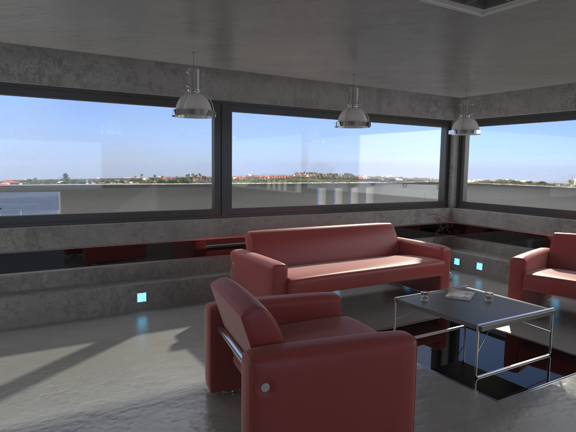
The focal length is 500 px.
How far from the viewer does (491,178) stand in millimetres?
8112

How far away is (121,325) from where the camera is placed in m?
5.12

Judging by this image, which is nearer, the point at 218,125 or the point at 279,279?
the point at 279,279

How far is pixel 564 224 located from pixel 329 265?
11.8 feet

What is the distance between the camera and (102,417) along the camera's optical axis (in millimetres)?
3265

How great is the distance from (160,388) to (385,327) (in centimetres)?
245

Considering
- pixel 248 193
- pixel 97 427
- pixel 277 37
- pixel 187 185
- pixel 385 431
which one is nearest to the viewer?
pixel 385 431

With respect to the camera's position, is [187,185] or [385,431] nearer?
[385,431]

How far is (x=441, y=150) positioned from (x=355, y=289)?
10.7ft

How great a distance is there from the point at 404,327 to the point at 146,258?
3062 millimetres

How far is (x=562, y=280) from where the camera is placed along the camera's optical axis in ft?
17.1

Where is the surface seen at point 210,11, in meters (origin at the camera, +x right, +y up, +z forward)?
(-0.50, 1.32, 3.23)

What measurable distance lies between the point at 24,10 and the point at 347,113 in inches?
122

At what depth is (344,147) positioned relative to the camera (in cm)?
749

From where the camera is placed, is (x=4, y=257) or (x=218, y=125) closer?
(x=4, y=257)

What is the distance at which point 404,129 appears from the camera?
808cm

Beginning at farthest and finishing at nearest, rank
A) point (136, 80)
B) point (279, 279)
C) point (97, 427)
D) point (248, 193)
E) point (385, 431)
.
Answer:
point (248, 193)
point (136, 80)
point (279, 279)
point (97, 427)
point (385, 431)

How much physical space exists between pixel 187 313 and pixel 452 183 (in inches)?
206

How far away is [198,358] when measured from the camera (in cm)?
427

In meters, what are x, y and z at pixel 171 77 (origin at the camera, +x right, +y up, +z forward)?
(-1.37, 1.63, 5.90)

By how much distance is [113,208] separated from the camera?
584cm

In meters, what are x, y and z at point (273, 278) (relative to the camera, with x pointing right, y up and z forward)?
(-0.15, -0.63, 5.00)

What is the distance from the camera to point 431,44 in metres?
4.00
